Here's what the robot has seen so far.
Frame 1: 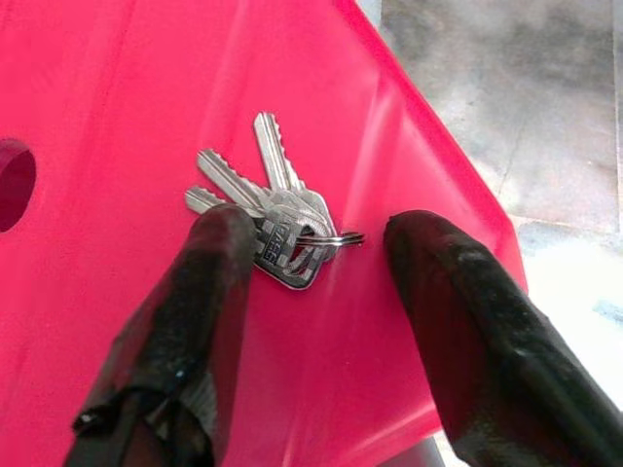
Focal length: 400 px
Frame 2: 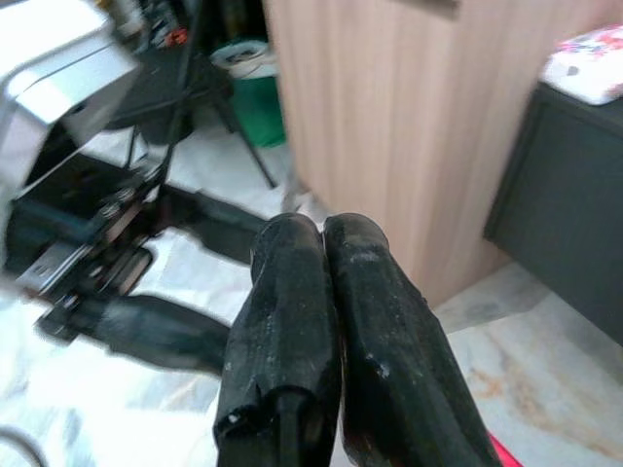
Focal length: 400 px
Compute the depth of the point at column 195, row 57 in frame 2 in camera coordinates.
It's 38.9 inches away.
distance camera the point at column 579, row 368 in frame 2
I'd estimate 33.1 inches.
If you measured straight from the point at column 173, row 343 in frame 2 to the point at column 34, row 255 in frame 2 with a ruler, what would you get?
approx 2.3 inches
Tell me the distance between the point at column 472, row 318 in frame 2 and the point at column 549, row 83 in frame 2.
Straight line: 22.7 inches.
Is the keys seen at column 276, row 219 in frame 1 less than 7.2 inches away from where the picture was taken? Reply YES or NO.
YES
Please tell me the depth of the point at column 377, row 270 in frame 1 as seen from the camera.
Close to 4.2 inches.
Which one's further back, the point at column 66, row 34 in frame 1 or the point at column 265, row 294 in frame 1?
It would be the point at column 66, row 34 in frame 1.
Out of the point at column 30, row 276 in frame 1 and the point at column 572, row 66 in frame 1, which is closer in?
The point at column 30, row 276 in frame 1 is closest.
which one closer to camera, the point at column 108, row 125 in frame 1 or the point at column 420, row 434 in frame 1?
the point at column 420, row 434 in frame 1
